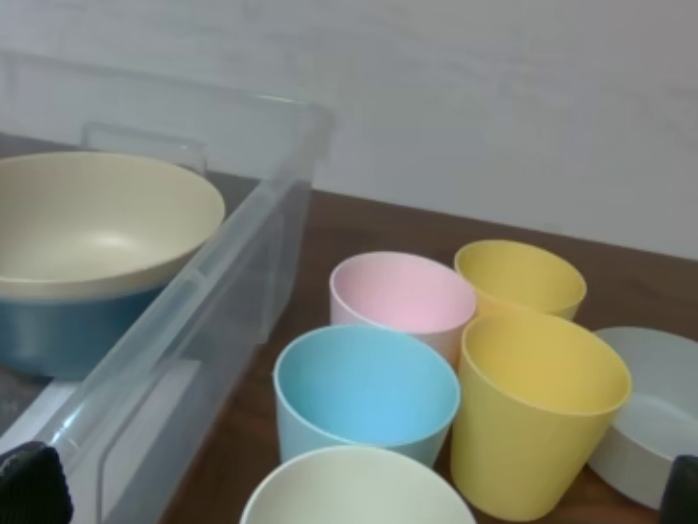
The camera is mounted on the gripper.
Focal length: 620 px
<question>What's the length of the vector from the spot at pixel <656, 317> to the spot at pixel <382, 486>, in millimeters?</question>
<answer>About 356 millimeters.</answer>
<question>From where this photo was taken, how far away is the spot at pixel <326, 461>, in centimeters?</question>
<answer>About 22.0 centimeters.</answer>
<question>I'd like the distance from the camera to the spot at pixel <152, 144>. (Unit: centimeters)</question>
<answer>About 43.2 centimeters.</answer>
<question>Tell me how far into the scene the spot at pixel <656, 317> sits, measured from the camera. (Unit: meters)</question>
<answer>About 0.490 meters.</answer>
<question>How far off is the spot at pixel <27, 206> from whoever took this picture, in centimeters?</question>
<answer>About 39.8 centimeters.</answer>
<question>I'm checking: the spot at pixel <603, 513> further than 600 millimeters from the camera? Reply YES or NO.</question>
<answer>NO.</answer>
